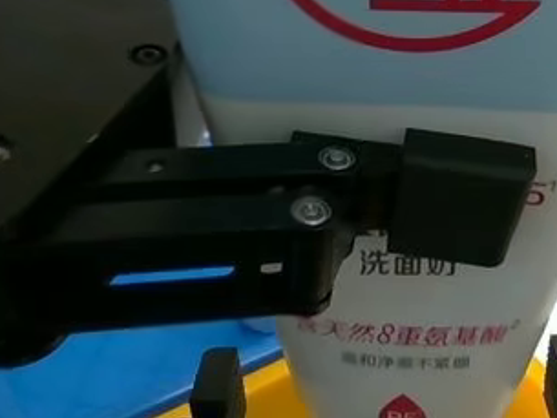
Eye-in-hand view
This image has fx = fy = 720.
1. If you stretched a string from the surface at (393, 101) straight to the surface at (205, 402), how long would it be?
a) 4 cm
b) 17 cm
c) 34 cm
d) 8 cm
d) 8 cm
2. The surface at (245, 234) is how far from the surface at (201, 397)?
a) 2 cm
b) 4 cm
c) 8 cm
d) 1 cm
c) 8 cm
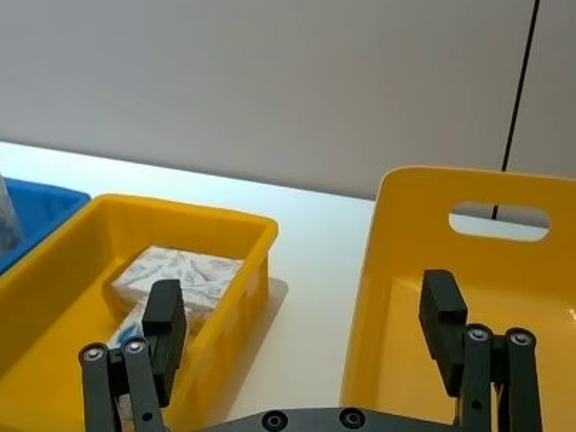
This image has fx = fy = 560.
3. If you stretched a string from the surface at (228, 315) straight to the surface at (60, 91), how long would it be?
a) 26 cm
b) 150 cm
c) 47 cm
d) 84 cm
c) 47 cm
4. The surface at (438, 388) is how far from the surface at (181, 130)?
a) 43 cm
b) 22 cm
a) 43 cm
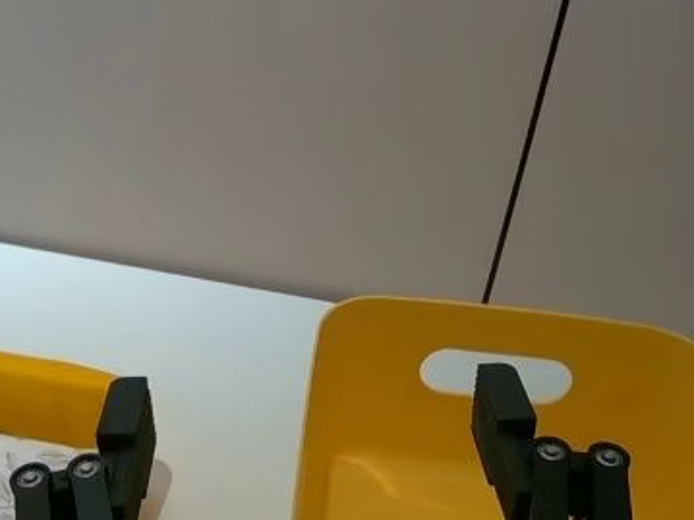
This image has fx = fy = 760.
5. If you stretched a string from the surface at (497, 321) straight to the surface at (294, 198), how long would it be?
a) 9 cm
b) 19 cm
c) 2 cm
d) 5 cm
b) 19 cm
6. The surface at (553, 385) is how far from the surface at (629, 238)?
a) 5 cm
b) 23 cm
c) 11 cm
c) 11 cm
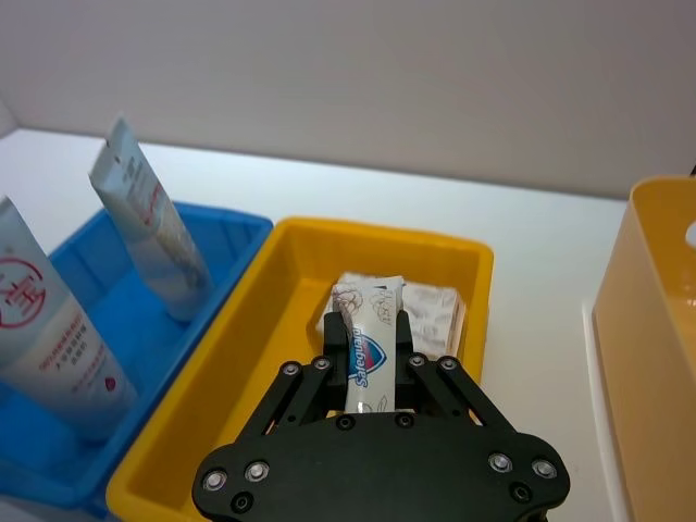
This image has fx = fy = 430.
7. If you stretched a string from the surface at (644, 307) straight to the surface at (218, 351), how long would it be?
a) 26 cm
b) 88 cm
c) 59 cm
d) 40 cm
a) 26 cm
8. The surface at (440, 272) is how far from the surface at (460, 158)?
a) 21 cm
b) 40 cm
a) 21 cm
